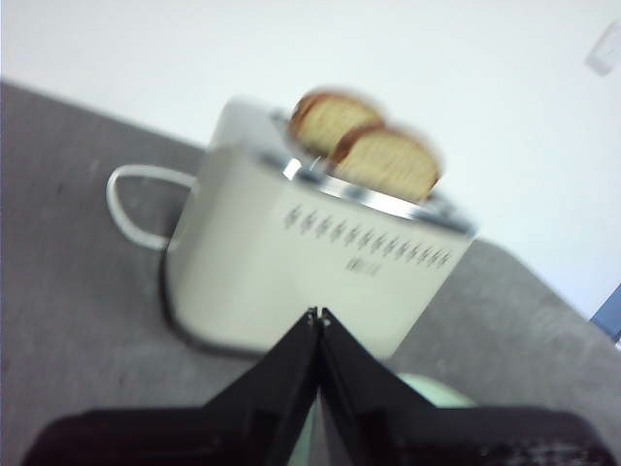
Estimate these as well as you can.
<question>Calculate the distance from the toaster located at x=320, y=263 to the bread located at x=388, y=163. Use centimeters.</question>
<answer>9.6 cm</answer>
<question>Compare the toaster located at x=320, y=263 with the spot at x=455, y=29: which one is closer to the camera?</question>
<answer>the toaster located at x=320, y=263</answer>
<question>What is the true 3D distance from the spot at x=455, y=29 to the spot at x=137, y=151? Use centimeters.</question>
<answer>61.4 cm</answer>
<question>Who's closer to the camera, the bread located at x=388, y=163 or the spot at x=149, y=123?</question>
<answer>the bread located at x=388, y=163</answer>
